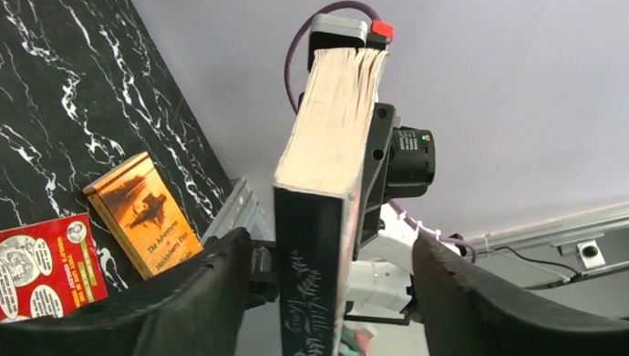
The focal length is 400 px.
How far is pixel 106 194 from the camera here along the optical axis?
47.6 centimetres

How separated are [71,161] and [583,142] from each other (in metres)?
0.814

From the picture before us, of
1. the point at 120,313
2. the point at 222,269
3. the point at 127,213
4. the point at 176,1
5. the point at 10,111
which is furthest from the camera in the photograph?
the point at 176,1

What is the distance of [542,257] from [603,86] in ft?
1.161

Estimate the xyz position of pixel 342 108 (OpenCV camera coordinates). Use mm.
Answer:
(9, -23, 131)

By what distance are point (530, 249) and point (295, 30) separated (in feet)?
2.089

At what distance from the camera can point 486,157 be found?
0.738 meters

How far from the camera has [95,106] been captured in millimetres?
525

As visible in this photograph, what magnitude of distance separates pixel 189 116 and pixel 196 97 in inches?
1.83

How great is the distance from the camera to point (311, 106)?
132 mm

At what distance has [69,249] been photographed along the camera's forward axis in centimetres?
41.2

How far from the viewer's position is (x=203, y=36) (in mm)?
702

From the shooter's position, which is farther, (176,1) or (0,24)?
(176,1)

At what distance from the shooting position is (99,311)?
6.8 centimetres

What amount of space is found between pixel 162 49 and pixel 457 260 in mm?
717

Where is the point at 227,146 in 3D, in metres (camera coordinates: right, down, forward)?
(-0.172, -0.063, 0.798)

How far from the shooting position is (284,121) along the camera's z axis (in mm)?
759

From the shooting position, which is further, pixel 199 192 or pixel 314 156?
pixel 199 192

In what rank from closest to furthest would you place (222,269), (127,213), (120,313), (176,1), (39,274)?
1. (120,313)
2. (222,269)
3. (39,274)
4. (127,213)
5. (176,1)

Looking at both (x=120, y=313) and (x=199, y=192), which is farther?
(x=199, y=192)

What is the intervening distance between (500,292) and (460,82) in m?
0.664

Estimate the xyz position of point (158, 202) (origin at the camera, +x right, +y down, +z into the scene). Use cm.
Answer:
(-21.5, 3.4, 55.4)

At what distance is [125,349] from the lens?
2.17 inches
